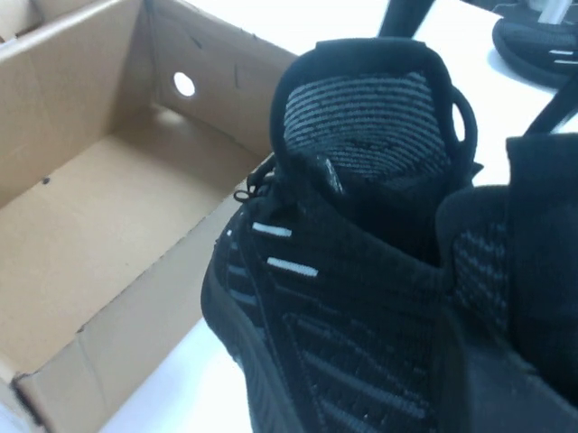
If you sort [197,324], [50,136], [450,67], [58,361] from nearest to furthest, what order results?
[58,361] → [197,324] → [50,136] → [450,67]

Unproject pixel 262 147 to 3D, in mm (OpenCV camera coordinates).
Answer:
(-23, -81, 546)

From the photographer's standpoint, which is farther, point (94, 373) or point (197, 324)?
point (197, 324)

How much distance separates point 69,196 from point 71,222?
0.031m

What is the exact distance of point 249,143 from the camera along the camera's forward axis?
55.4cm

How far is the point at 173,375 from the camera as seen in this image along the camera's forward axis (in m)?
0.401

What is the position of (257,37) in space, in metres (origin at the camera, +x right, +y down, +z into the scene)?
(-0.023, -0.160, 0.461)

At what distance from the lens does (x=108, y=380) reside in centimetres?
33.8

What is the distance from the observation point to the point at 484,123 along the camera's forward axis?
0.622 metres

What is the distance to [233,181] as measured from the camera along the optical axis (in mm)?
527

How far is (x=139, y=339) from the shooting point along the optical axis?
13.57 inches

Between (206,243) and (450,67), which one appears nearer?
(206,243)

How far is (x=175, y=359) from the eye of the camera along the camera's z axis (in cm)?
40.9

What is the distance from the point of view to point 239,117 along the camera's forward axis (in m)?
0.537

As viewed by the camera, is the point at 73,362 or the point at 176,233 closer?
the point at 73,362

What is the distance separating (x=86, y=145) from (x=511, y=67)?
517mm

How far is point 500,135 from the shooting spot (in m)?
0.610

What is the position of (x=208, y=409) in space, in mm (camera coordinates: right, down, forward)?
(-55, 128, 388)

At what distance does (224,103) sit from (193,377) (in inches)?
10.54

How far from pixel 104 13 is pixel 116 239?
192 millimetres

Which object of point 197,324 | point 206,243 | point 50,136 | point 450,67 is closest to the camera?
point 206,243

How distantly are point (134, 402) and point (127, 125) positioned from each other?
0.957 feet

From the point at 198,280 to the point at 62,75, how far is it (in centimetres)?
22.5
